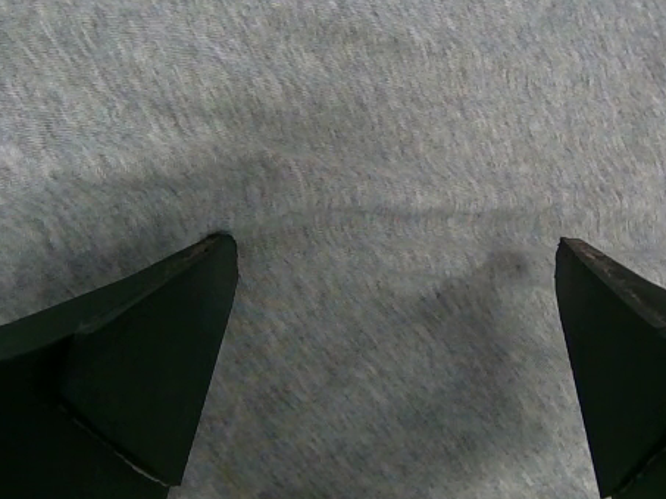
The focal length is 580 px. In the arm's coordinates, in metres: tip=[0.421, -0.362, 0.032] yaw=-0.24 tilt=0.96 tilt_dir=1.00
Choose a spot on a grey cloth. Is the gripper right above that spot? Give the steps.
Grey cloth: pixel (402, 58)
Spot straight below the gripper: (369, 244)
Gap right in the picture ≈ 0.009 m
Gap up in the picture ≈ 0.054 m
Picture right, in the arm's axes = (cos(yaw), sin(yaw)) = (cos(-0.24), sin(-0.24)) = (0.971, -0.238)
Picture up, in the arm's axes = (-sin(yaw), cos(yaw)) = (0.238, 0.971)
Move = gap right × picture right + gap up × picture up = 0.009 × (0.971, -0.238) + 0.054 × (0.238, 0.971) = (0.022, 0.050) m
Target = tip + move = (0.421, -0.362) + (0.022, 0.050) = (0.443, -0.312) m
Distance to move = √(0.022² + 0.050²) = 0.055 m
Lined up (within 0.02 m)? 0.055 ≥ 0.02, so no
